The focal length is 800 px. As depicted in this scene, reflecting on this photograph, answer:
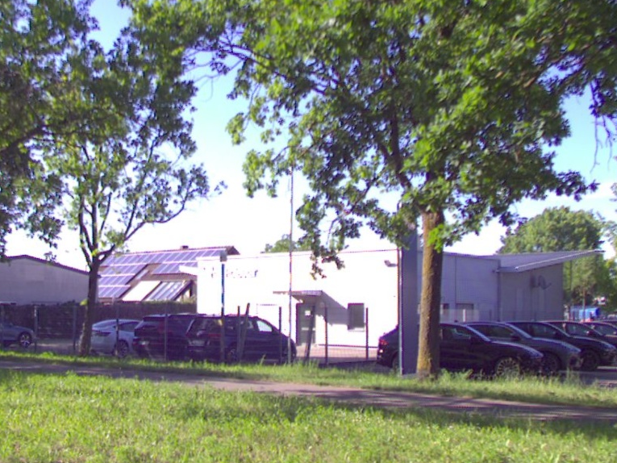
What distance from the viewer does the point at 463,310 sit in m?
42.5

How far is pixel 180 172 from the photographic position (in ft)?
83.9

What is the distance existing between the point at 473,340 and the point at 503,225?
7986 mm

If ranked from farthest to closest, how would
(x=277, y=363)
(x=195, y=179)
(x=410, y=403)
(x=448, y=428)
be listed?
(x=277, y=363) > (x=195, y=179) > (x=410, y=403) > (x=448, y=428)

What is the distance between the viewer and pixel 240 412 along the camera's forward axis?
10.5m

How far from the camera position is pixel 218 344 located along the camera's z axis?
2490 cm

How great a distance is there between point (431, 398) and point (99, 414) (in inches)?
227

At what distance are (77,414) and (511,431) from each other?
17.3 ft

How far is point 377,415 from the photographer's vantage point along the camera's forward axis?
34.3 ft

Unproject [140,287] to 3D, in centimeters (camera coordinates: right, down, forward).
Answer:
(-1398, 450, 6551)

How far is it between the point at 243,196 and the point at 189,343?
7149mm

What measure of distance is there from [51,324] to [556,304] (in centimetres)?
3096

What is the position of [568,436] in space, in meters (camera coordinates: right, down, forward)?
(2.70, 2.12, 8.90)

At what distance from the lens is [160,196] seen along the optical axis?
906 inches

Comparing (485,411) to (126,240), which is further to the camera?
(126,240)

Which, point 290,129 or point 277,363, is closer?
point 290,129

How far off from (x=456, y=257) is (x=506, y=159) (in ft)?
110

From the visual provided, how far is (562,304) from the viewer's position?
52747 mm

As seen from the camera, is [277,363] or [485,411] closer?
[485,411]

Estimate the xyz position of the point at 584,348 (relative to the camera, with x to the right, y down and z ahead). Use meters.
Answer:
(9.39, 4.00, 29.49)

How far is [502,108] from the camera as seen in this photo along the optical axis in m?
8.79

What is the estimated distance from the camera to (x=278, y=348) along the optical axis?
25720 mm

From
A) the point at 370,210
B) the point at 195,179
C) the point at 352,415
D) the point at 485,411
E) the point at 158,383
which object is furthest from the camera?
the point at 195,179
